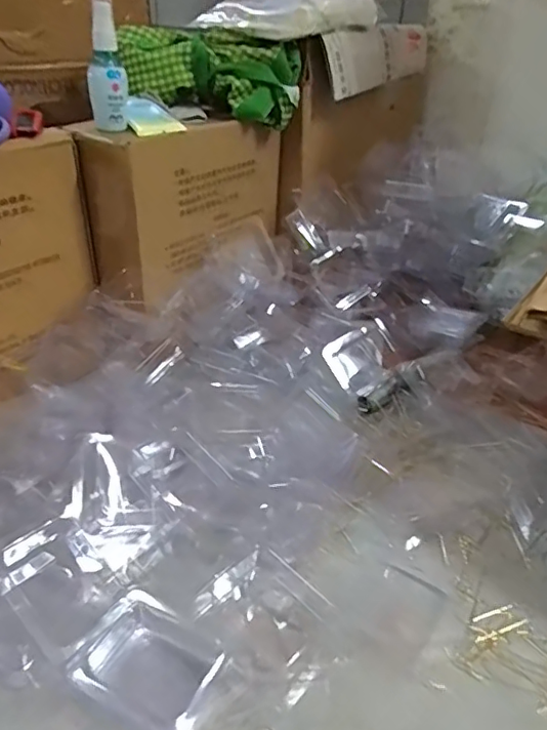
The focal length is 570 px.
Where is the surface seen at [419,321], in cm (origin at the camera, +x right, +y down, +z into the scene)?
(19.7, -5.9, 77.6)

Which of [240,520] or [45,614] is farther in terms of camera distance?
[240,520]

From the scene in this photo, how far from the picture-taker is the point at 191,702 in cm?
37.4

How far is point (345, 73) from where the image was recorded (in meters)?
0.753

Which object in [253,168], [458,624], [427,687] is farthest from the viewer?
[253,168]

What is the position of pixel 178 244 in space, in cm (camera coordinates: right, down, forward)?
(-11.3, -14.3, 68.4)

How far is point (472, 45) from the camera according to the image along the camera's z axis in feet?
3.038

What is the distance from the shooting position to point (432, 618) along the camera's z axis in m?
0.434

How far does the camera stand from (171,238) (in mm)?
670

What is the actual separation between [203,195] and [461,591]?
508 mm

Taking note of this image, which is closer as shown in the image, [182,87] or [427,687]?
[427,687]

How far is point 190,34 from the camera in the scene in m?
0.685

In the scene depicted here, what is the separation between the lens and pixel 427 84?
99.1 centimetres

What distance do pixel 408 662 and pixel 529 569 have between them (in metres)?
0.148

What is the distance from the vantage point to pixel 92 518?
18.36 inches

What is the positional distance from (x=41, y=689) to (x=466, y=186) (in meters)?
0.811

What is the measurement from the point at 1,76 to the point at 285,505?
62.3 cm

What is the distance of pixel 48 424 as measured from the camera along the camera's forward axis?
53.5 cm

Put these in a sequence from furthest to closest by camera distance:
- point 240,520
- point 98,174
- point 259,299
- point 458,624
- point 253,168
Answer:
point 253,168, point 259,299, point 98,174, point 240,520, point 458,624

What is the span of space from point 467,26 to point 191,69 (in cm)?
49.9

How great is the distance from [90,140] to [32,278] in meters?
0.156

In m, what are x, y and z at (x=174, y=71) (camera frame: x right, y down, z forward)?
(-0.120, -0.356, 0.696)

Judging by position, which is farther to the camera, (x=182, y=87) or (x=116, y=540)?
(x=182, y=87)
